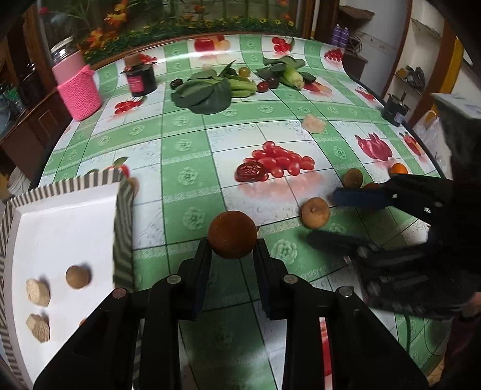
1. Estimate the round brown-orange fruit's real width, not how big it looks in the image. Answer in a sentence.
I'd estimate 3.0 centimeters.
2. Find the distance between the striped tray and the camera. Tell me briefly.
Close to 13.2 centimeters.
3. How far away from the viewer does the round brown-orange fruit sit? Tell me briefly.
About 10.6 centimeters from the camera.
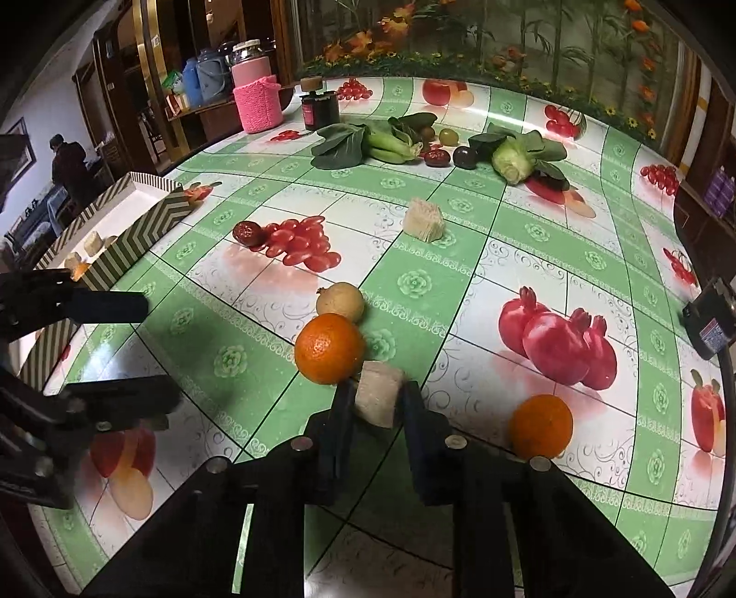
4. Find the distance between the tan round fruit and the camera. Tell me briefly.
Close to 13.6 centimeters.
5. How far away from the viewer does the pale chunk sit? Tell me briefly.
About 10.7 centimeters from the camera.
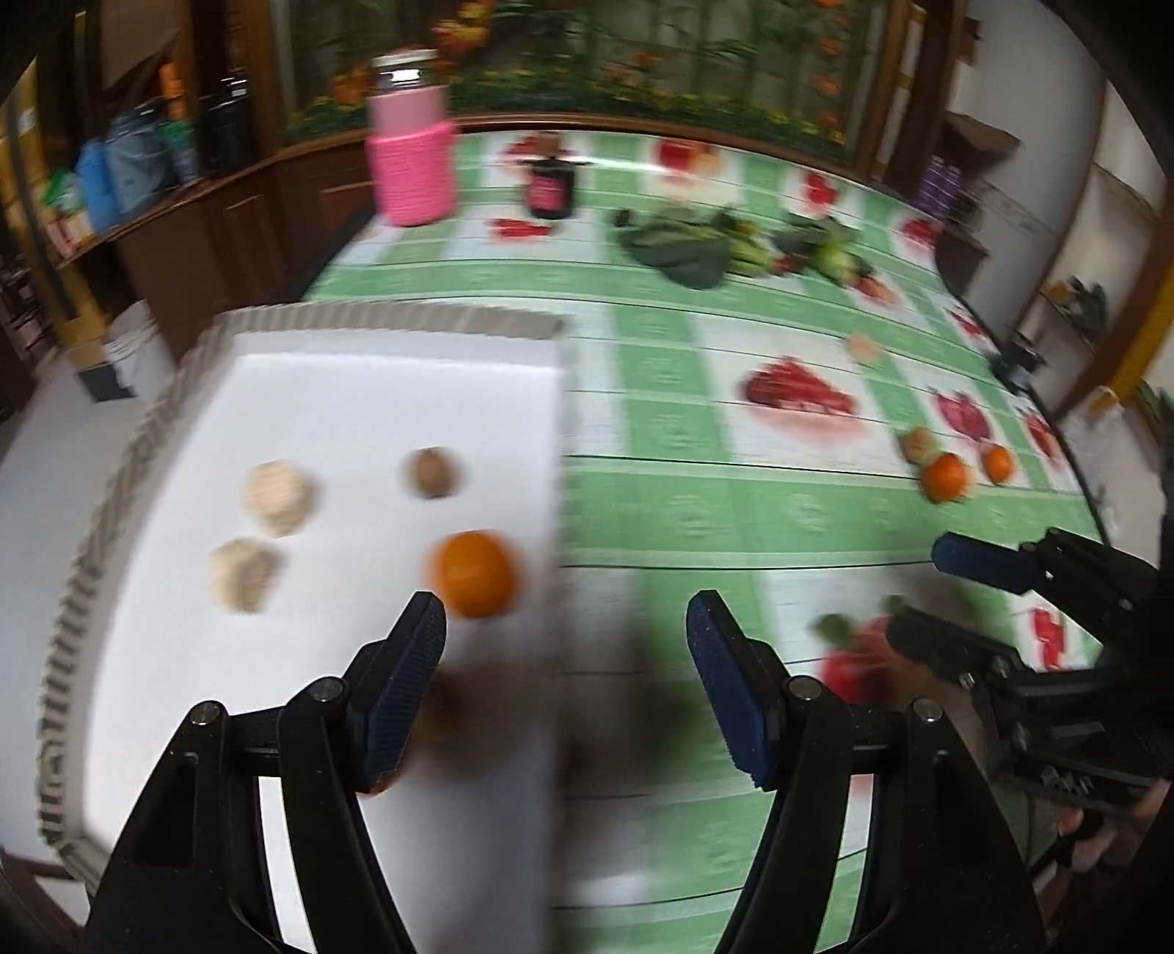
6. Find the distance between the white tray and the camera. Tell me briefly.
Close to 23.4 centimeters.
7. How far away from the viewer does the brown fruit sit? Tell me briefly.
About 18.5 centimeters from the camera.
